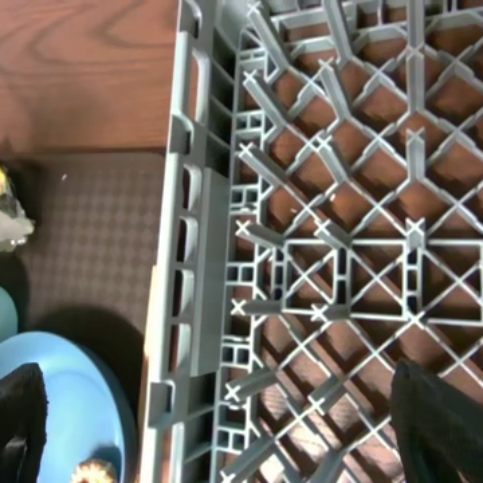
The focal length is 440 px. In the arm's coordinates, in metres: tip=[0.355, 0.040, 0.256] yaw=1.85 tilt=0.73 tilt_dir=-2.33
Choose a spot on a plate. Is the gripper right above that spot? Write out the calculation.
Plate: pixel (90, 421)
Where the gripper would land: (364, 345)
Gap right in the image ≈ -0.257 m
Gap up in the image ≈ -0.080 m
Image right, in the arm's axes = (cos(yaw), sin(yaw)) = (cos(1.85), sin(1.85)) = (-0.276, 0.961)
Image up, in the arm's axes = (-sin(yaw), cos(yaw)) = (-0.961, -0.276)
Move = gap right · image right + gap up · image up = -0.257 · (-0.276, 0.961) + (-0.080) · (-0.961, -0.276) = (0.148, -0.225) m
New position = tip + move = (0.355, 0.040) + (0.148, -0.225) = (0.503, -0.185) m
Distance to move = √(0.148² + (-0.225)²) = 0.269 m
Lined up (within 0.02 m)? 0.269 ≥ 0.02, so no
